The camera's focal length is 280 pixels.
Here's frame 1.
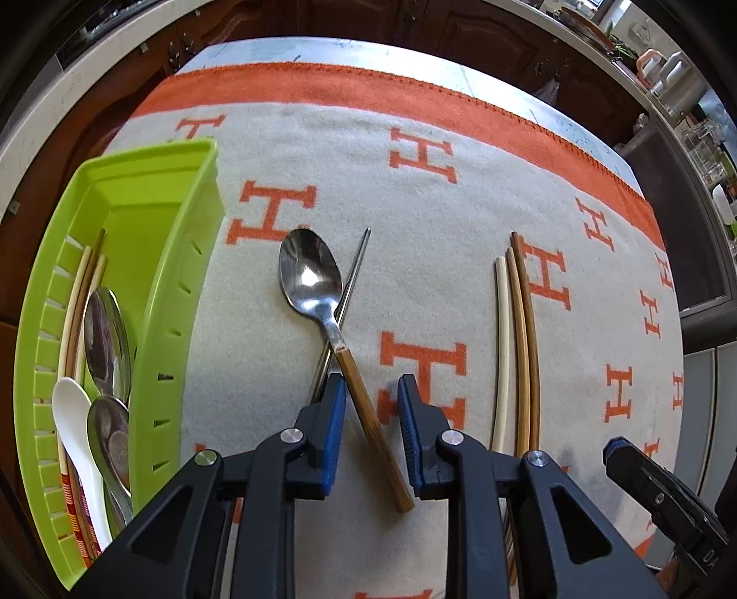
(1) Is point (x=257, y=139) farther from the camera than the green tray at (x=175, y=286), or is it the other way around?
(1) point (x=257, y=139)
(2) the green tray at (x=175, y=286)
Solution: (1)
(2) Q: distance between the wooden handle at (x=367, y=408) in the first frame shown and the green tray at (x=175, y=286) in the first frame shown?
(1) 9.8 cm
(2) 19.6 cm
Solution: (1)
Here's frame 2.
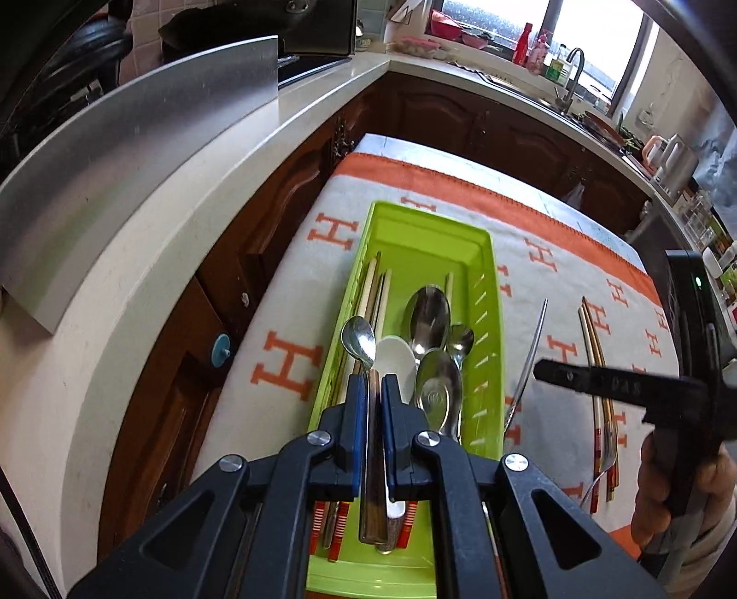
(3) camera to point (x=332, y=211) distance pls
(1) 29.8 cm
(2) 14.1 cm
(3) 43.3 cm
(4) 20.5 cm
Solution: (1)
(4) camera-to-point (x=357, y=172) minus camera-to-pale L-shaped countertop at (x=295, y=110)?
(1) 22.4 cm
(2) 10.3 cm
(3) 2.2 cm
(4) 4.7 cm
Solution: (2)
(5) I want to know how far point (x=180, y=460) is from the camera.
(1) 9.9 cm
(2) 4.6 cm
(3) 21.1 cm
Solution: (3)
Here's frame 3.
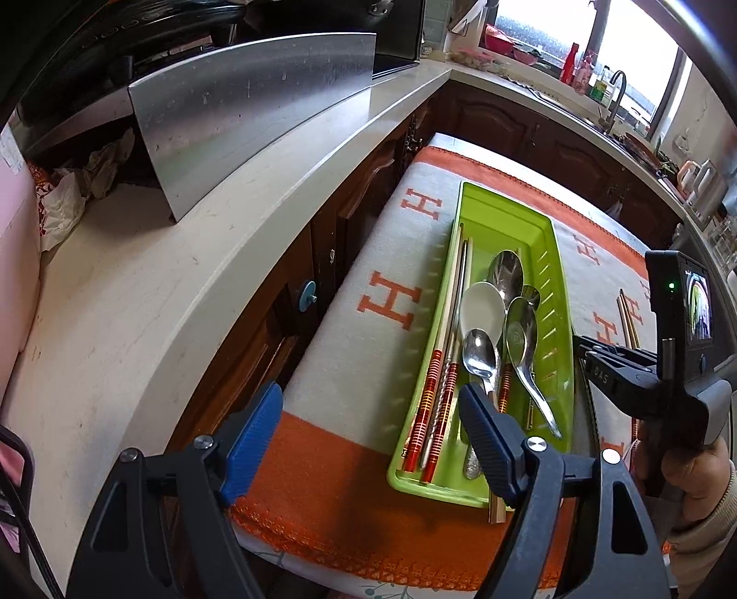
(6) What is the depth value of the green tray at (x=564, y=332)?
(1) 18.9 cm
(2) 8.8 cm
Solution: (1)
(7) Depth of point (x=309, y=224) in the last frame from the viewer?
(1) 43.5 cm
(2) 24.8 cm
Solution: (2)
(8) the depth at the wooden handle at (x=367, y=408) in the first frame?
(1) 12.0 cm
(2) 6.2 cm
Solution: (1)
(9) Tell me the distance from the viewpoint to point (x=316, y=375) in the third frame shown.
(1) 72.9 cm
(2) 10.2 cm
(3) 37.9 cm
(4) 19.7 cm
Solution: (4)
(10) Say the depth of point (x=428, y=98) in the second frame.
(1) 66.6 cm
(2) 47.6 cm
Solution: (1)
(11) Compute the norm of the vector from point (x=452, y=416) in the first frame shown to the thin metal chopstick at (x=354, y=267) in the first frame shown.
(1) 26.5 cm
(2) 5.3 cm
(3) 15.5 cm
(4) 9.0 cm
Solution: (4)
